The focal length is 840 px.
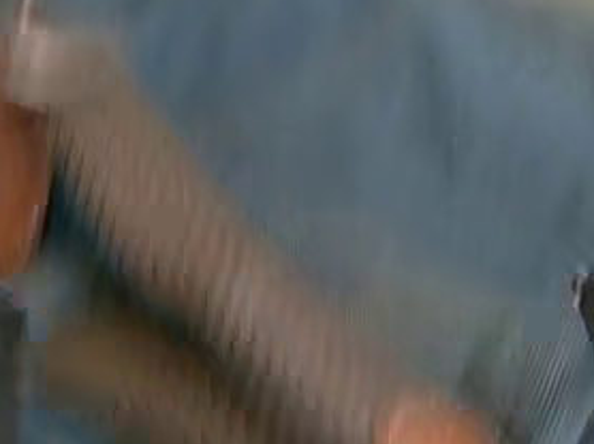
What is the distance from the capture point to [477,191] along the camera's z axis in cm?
24.6

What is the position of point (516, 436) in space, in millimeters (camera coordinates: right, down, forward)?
(49, 49, 191)

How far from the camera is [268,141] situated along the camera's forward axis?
0.837 ft

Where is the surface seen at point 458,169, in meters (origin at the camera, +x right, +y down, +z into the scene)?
(0.047, -0.015, 0.250)

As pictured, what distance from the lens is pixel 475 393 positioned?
0.653ft

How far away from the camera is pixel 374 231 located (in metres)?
0.235

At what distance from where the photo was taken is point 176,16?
284 millimetres

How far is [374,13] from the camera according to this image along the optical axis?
0.290 m

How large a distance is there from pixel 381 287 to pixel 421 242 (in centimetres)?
2.0

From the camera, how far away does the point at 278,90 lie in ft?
0.882

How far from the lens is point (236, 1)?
0.951 ft

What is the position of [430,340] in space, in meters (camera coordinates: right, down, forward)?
(0.033, 0.030, 0.211)

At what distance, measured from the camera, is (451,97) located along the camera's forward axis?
267 millimetres

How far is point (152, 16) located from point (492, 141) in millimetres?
121
